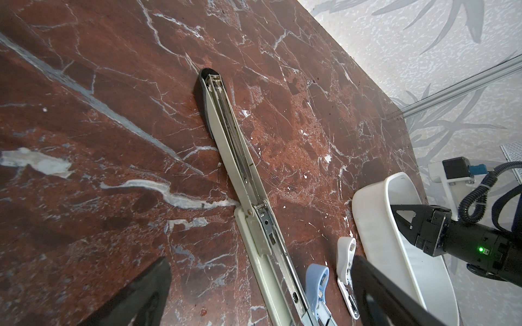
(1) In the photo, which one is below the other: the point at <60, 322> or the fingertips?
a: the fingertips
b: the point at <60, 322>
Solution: b
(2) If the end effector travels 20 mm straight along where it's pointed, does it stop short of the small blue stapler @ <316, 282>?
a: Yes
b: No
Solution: a
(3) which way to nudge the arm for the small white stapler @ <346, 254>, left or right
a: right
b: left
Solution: a
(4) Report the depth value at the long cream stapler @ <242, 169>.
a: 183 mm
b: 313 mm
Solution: a
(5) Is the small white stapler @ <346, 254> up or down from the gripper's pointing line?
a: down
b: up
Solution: a
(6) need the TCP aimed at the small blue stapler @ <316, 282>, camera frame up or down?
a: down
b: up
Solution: a
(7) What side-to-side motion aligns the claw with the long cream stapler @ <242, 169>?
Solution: left: 15 mm
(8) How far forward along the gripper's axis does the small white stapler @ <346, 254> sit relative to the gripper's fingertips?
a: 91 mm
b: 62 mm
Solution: a
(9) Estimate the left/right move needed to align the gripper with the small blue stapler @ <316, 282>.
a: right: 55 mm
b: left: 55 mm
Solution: a
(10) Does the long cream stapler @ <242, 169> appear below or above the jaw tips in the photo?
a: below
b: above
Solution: b
